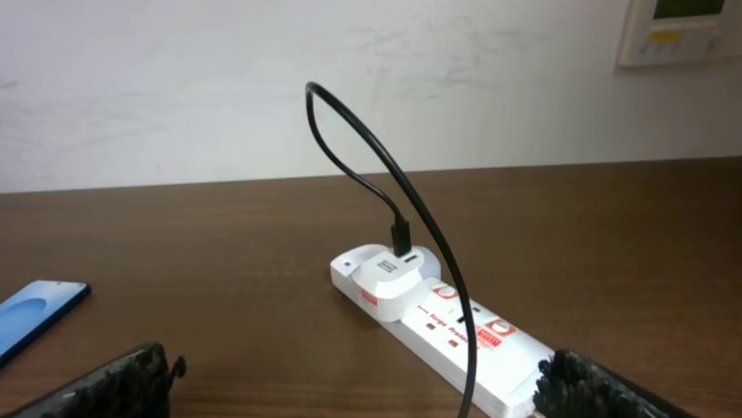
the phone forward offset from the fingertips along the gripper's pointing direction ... 236 mm
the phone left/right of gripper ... left
